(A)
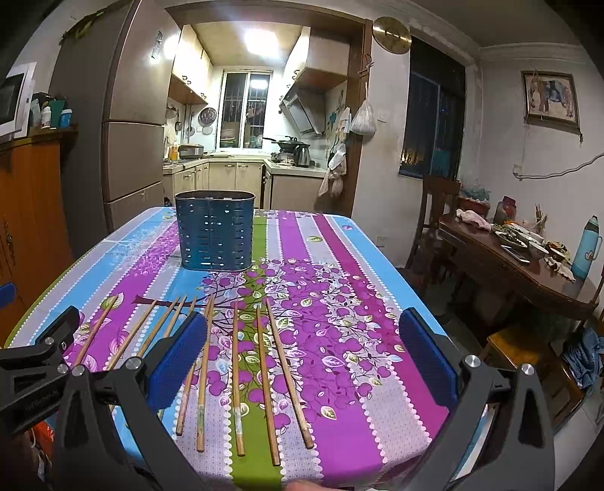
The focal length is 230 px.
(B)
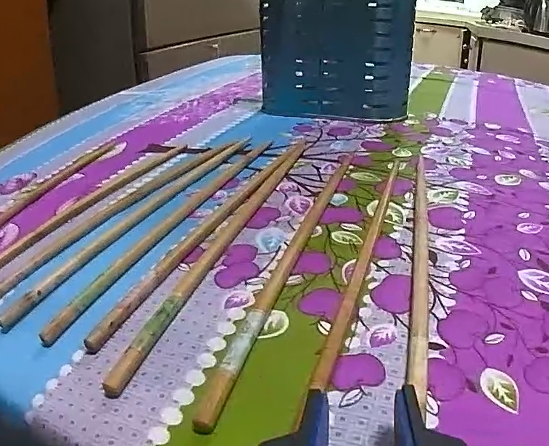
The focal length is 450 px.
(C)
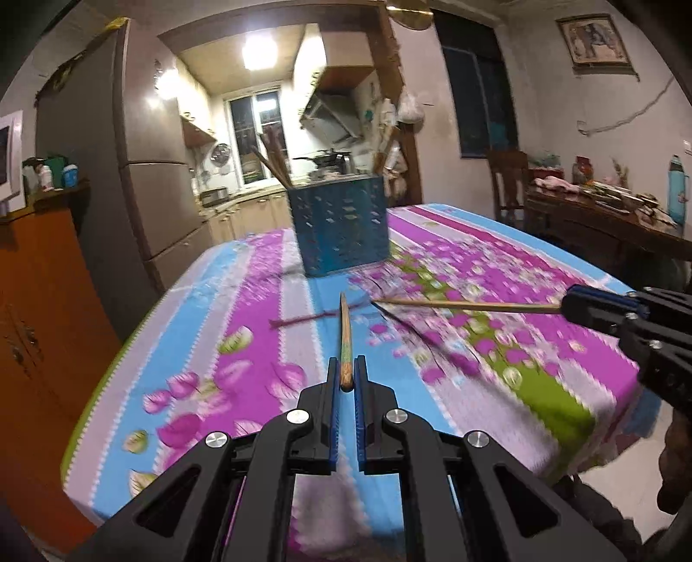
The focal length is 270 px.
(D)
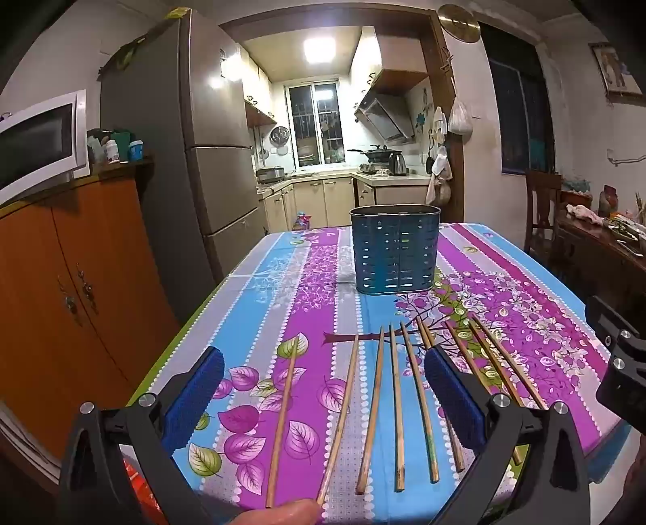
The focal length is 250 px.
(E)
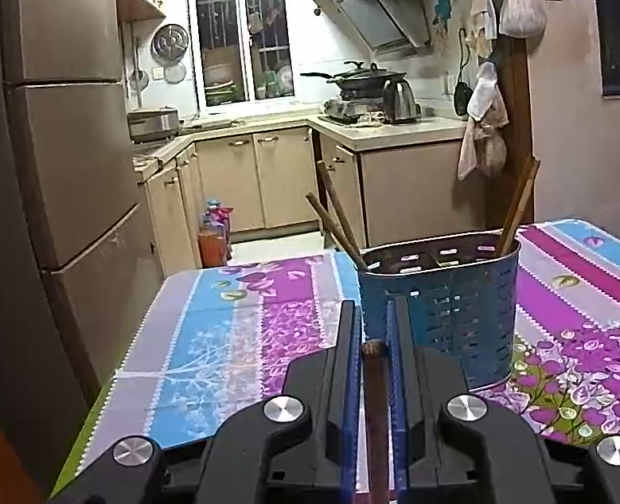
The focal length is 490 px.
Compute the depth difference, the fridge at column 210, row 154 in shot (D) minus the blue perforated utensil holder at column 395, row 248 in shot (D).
~445 millimetres

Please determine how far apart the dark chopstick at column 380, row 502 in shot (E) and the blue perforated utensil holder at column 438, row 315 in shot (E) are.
~312 millimetres

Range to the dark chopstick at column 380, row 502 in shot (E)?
~126 millimetres

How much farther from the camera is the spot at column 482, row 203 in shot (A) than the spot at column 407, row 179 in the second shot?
1279 millimetres

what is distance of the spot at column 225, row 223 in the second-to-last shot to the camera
~985 millimetres

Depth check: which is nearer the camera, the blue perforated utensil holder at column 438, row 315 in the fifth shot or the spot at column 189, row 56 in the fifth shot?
the blue perforated utensil holder at column 438, row 315 in the fifth shot

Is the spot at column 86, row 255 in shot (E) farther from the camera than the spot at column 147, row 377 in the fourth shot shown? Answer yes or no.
yes

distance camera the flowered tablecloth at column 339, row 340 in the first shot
~304 millimetres

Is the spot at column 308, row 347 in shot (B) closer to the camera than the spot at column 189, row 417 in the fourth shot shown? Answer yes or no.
no

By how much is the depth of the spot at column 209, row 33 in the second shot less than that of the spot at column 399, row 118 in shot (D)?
785 millimetres

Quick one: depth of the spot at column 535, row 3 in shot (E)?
~1375 millimetres

